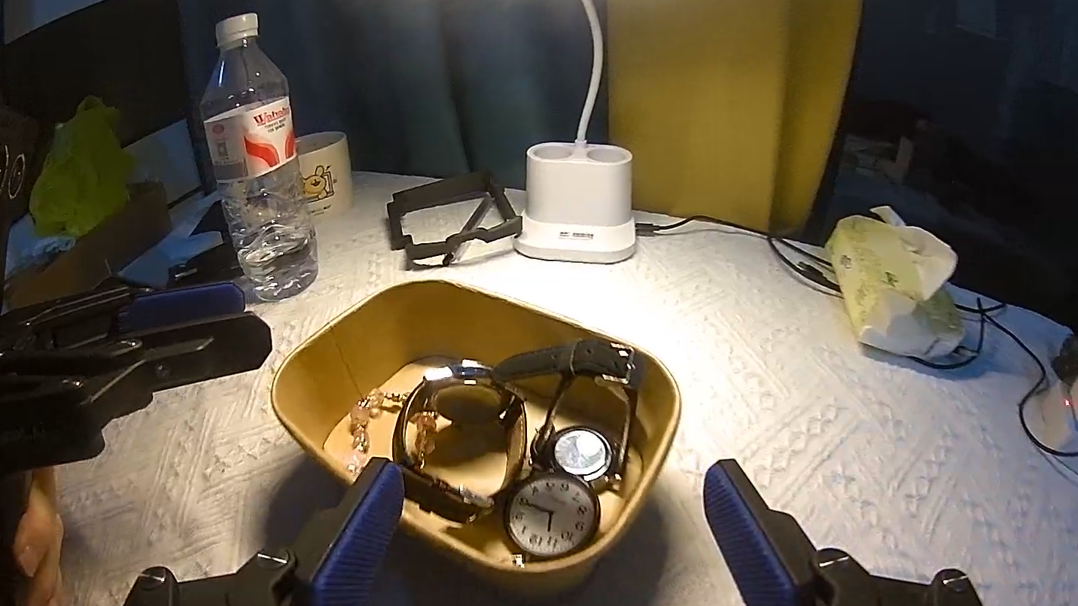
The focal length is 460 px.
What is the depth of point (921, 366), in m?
0.262
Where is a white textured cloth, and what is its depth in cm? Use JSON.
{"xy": [912, 469], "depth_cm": 19.6}
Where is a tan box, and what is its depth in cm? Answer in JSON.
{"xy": [406, 326], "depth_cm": 24.8}
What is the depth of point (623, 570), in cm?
17.3
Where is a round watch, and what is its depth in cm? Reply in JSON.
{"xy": [552, 513], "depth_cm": 17.8}
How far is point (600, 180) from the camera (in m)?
0.366
